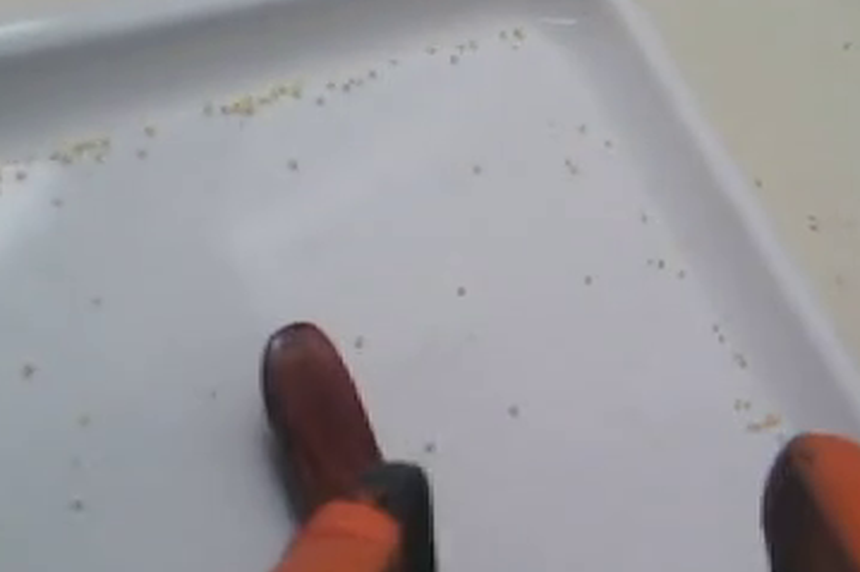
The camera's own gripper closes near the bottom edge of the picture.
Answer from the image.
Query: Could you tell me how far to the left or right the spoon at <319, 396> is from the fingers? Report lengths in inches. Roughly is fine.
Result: 2 inches to the left
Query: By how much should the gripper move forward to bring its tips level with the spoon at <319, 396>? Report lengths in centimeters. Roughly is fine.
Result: 7 centimeters
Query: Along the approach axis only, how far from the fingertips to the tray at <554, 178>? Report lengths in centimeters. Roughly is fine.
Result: 13 centimeters
